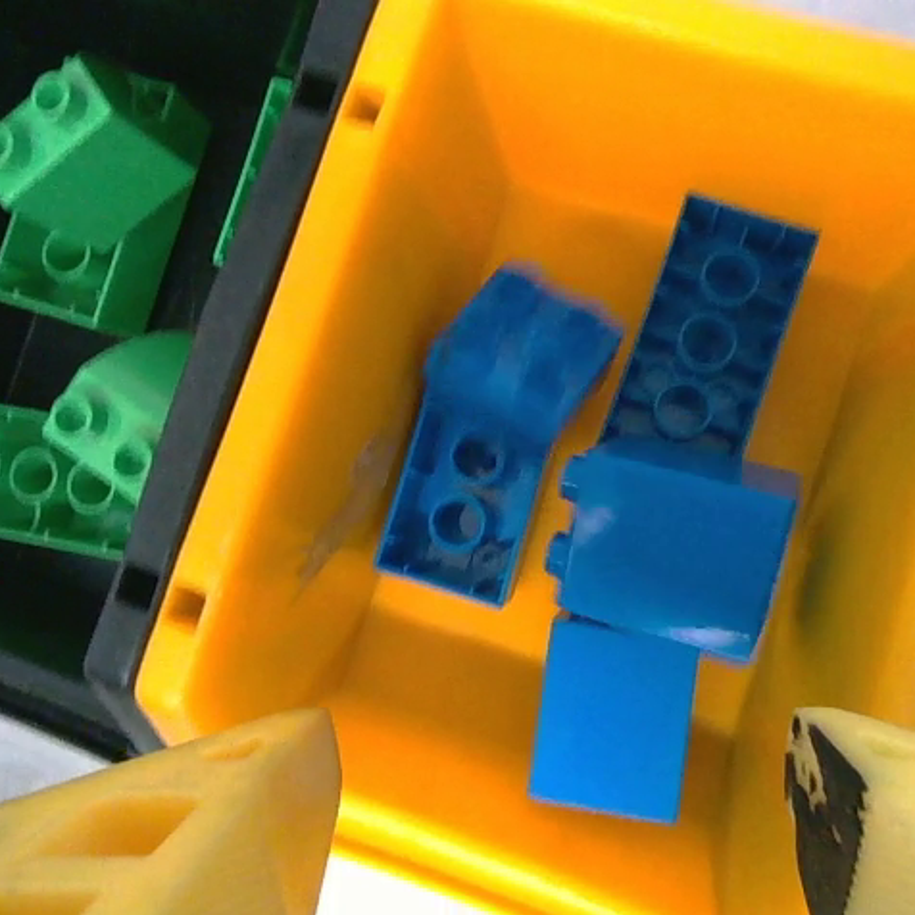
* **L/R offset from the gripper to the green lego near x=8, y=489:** left 5.5 in
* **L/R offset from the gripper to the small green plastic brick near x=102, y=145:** left 3.9 in
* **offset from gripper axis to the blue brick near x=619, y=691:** right 0.5 in, then down 1.5 in
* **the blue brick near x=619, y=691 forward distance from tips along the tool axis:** 2.1 in
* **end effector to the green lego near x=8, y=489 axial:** 3.9 in
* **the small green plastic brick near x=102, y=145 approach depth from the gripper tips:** 4.2 in
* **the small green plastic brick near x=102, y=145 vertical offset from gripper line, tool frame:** up 2.5 in
